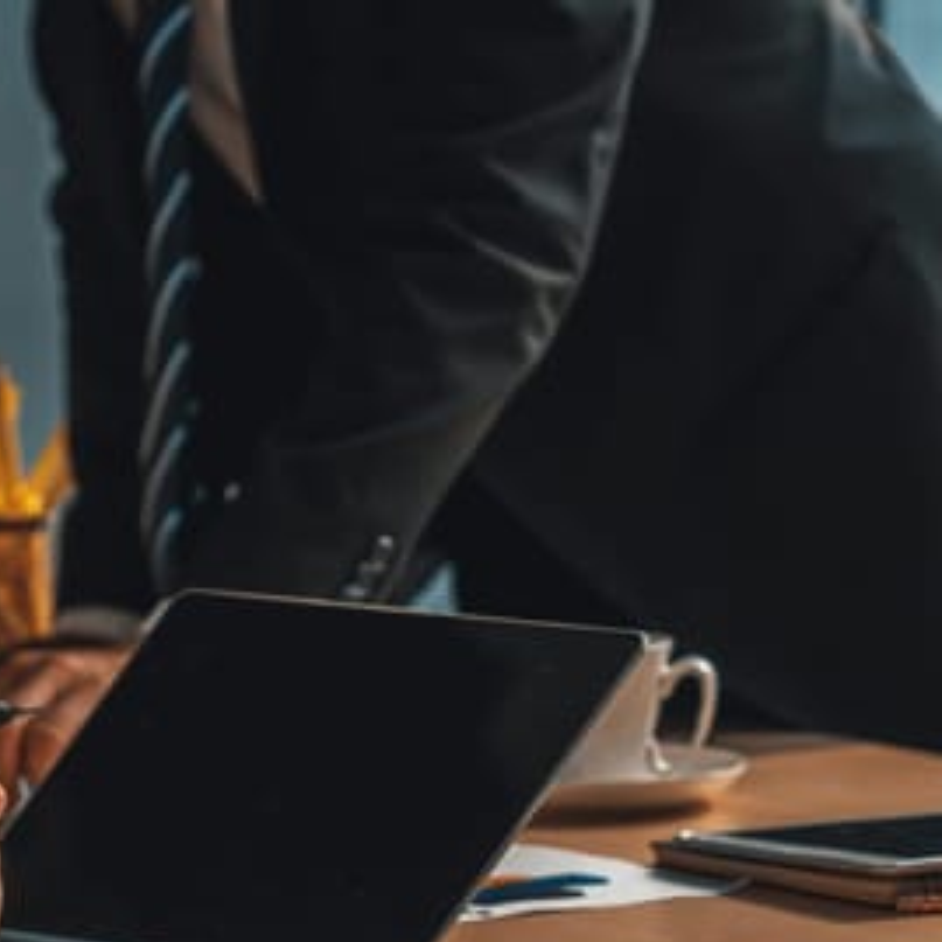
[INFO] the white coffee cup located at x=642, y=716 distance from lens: 2.18 meters
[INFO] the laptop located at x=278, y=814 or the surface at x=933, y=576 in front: the laptop located at x=278, y=814
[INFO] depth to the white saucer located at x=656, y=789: 2.17 meters
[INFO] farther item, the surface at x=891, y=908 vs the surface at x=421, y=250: the surface at x=421, y=250
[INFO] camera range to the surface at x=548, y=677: 1.89 meters
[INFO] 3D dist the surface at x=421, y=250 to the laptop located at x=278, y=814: 0.82 meters
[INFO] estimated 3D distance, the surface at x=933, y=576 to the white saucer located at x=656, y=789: 0.74 meters
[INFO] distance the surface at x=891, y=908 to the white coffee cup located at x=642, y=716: 0.27 meters
